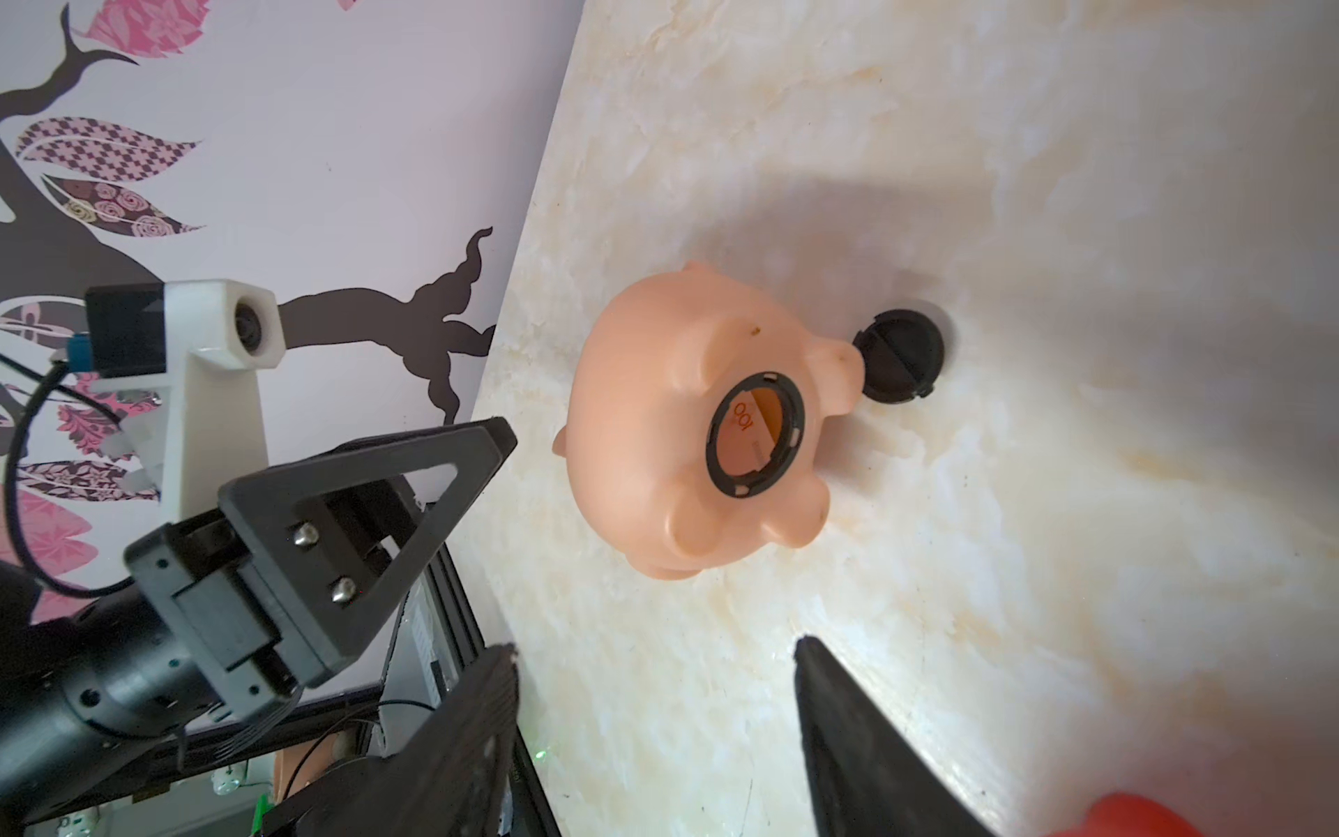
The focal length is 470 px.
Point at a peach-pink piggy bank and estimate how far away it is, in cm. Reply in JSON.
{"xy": [708, 388], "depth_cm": 14.1}
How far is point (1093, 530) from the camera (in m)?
0.14
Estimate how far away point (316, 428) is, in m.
0.48
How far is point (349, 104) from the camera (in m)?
0.40
